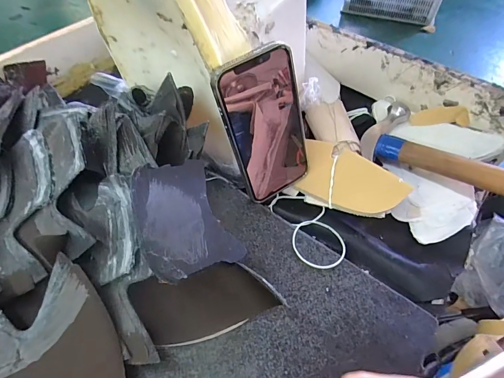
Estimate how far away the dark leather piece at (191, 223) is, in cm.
23.9
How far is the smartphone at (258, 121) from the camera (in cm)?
30.5
